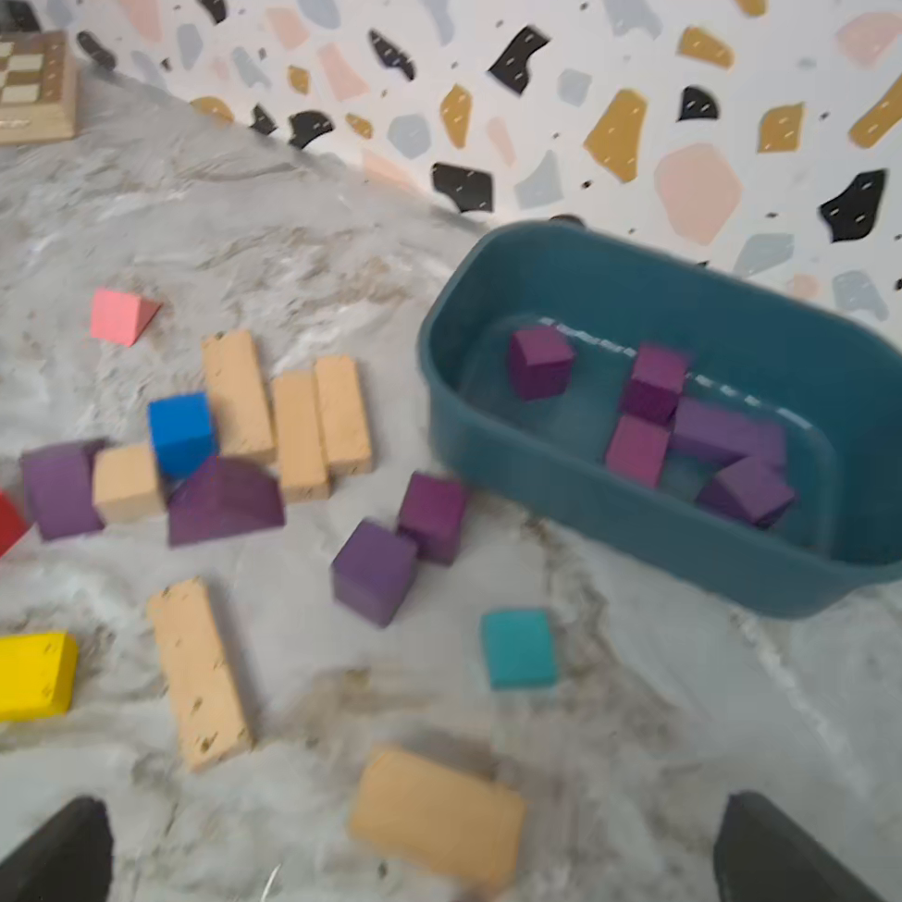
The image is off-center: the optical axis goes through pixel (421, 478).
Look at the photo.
1. Where would the purple bar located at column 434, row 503 be in the camera's coordinate system (x right, y up, z backward)? Give x, y, z in mm.
7, -13, -297
